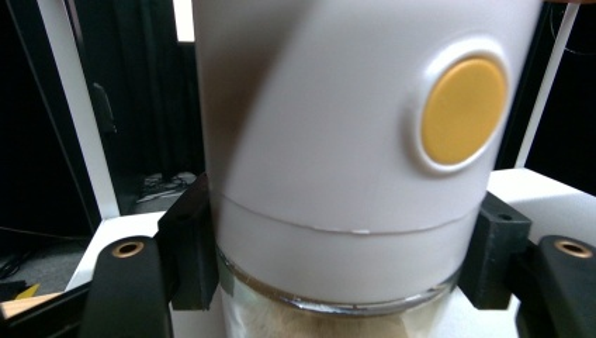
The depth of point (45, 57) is 0.933 m.
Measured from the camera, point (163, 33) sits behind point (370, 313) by 1.575 m.
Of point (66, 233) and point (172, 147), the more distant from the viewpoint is point (172, 147).
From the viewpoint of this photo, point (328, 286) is 0.062 m away.
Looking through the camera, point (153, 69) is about 1.679 m away.
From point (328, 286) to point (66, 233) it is 1.462 m.
